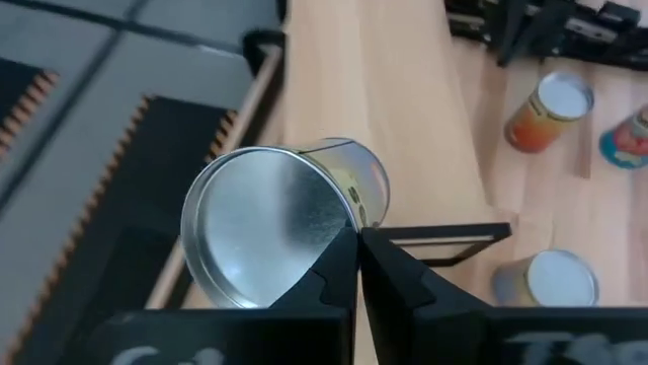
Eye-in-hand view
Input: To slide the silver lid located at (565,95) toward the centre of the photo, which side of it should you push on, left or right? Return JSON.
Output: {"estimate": "right"}
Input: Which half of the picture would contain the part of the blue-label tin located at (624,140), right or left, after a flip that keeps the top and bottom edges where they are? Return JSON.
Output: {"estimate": "left"}
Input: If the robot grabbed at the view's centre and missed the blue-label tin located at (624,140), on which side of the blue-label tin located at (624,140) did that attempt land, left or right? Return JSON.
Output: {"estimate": "left"}
